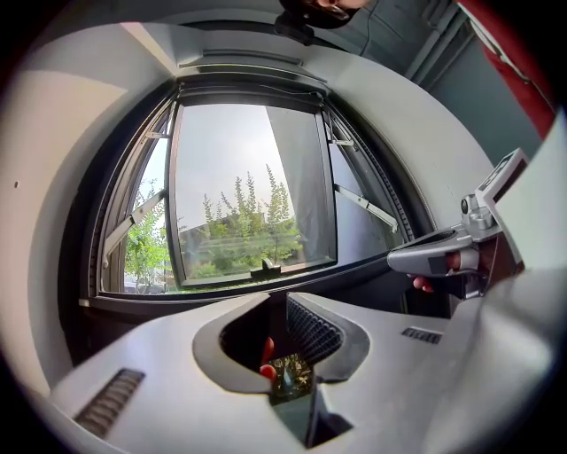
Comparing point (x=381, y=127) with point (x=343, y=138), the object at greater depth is point (x=343, y=138).
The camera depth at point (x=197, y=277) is 46.0 centimetres.
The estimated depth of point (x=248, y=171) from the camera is 50.1 centimetres.
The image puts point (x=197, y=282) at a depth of 43.9 centimetres.
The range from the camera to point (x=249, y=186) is 50.7 centimetres.
